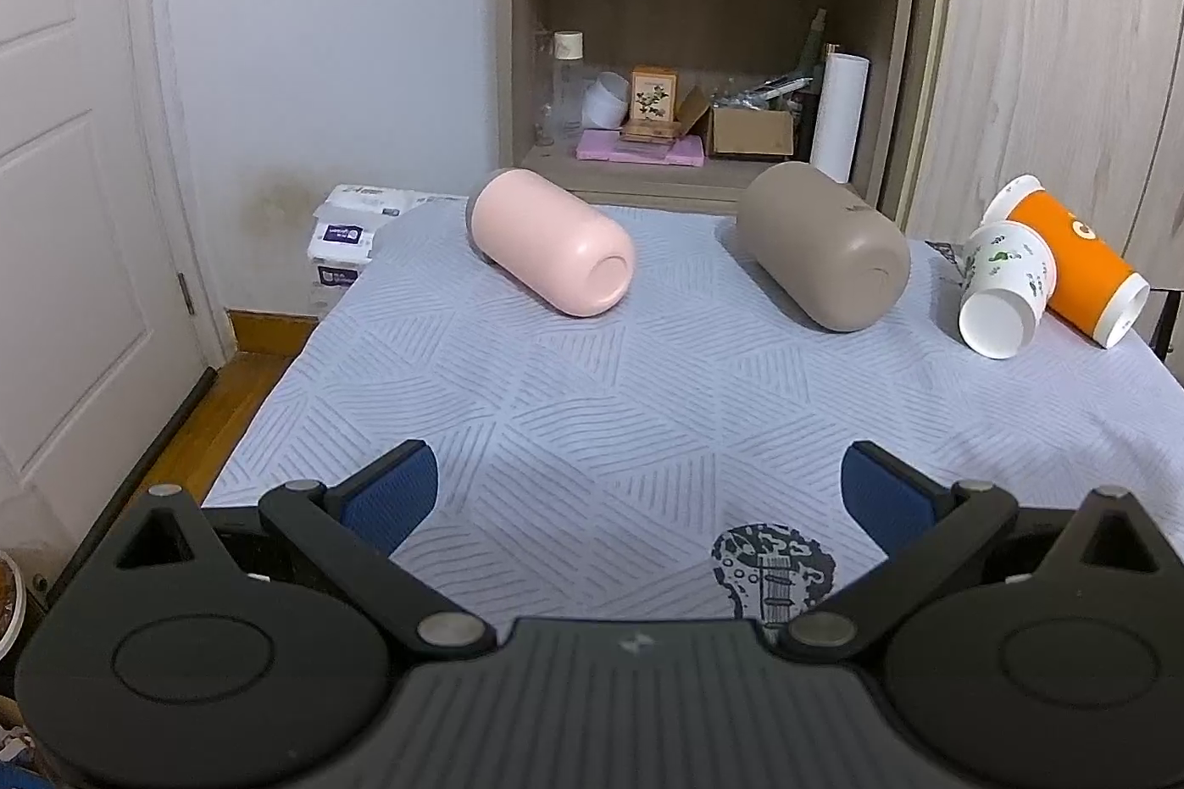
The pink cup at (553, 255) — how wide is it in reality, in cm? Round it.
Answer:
Width-wise, the pink cup at (553, 255) comes in at 6 cm.
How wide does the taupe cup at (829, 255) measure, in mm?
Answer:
A grasp on the taupe cup at (829, 255) requires a jaw opening of about 73 mm.
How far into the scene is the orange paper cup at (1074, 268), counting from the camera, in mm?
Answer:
The orange paper cup at (1074, 268) lies at roughly 381 mm from the camera.
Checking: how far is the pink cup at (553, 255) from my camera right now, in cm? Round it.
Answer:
Along the camera's viewing axis, the pink cup at (553, 255) is 35 cm out.
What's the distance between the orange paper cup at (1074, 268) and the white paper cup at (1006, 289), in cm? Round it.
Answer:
As the crow flies, the orange paper cup at (1074, 268) to the white paper cup at (1006, 289) is 11 cm.
